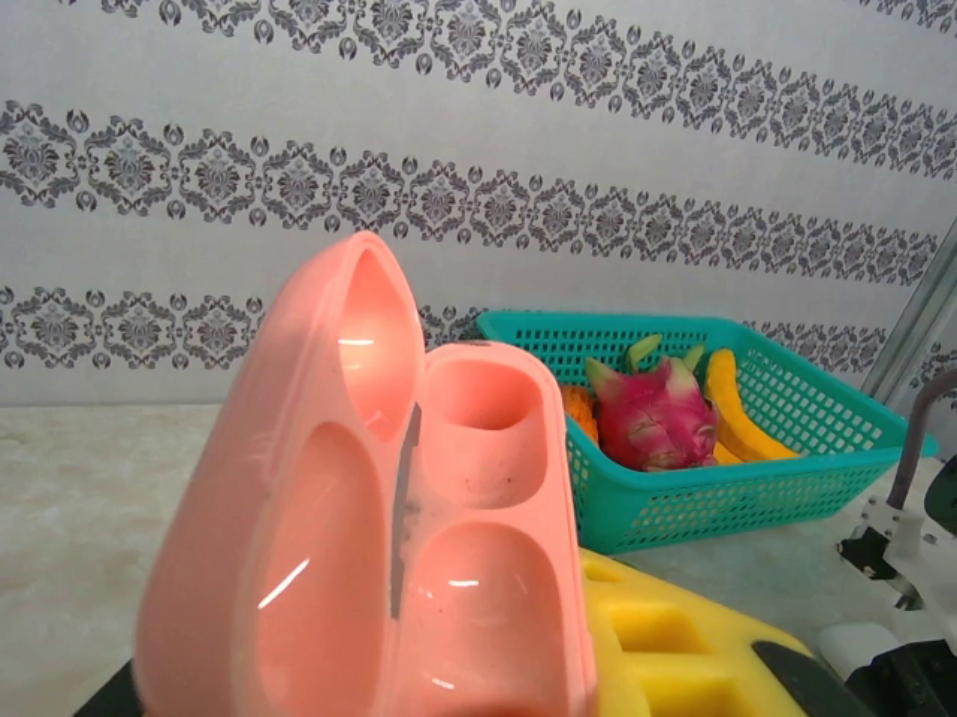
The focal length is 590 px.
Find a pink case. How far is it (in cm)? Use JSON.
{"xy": [310, 399], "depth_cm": 5.8}
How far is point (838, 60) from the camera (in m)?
0.58
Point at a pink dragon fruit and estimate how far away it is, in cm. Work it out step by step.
Pixel: (655, 418)
Edge pixels: (598, 415), (714, 413)
Size in the image = sqrt((714 - 598)**2 + (415 - 413)**2) = 116 px
Physical size ~ 9.8 cm
Depth = focal length * physical size / size in the image = 590 * 9.8 / 116 = 49.8 cm
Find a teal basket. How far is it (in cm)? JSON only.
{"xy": [845, 436], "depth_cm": 56.2}
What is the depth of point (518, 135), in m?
0.51
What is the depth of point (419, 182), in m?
0.50
